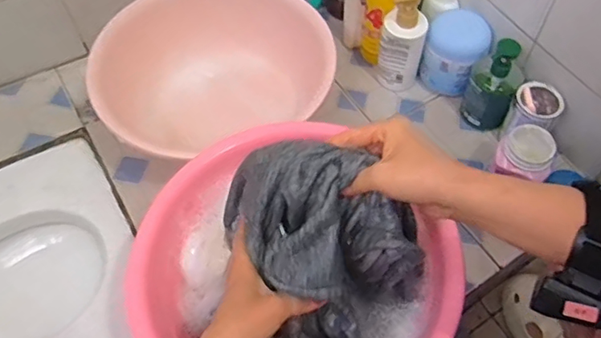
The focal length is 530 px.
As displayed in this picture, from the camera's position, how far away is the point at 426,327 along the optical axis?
1.953 feet

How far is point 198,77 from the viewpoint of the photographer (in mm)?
874

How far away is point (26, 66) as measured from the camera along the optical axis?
0.928m

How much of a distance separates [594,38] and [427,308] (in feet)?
1.448

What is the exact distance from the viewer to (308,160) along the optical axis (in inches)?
18.72

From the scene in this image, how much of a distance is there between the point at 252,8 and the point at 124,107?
0.248m

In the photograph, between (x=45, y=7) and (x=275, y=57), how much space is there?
0.368 m

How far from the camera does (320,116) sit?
2.947 feet

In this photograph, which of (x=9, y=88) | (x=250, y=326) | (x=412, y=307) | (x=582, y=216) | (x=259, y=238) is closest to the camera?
(x=582, y=216)

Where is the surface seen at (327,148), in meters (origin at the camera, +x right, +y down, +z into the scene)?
(0.026, -0.019, 0.493)

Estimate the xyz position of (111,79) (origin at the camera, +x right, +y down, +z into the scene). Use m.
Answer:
(-0.280, -0.135, 0.820)

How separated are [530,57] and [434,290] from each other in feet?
1.377

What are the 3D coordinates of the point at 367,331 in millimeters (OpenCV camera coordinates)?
(77, 182, 605)

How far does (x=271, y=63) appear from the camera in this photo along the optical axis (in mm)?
882

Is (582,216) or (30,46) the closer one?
(582,216)

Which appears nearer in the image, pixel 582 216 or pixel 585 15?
pixel 582 216

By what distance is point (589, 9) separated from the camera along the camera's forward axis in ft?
2.263

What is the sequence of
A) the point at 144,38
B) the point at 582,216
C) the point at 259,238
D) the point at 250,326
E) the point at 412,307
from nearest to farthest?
1. the point at 582,216
2. the point at 250,326
3. the point at 259,238
4. the point at 412,307
5. the point at 144,38

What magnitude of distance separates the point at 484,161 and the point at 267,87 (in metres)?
0.377

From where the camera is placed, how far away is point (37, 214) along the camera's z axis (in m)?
0.840

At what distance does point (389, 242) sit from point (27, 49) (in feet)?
2.410

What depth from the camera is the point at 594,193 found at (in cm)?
40.2

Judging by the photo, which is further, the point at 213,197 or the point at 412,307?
the point at 213,197
